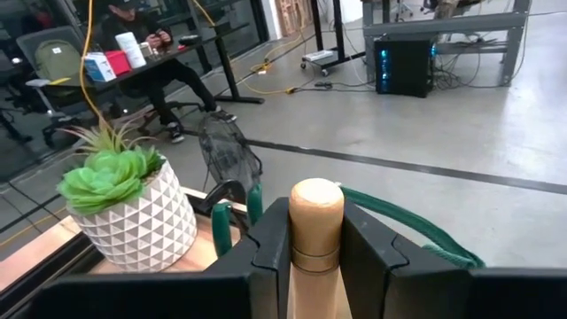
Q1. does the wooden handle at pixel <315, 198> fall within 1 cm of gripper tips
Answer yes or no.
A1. No

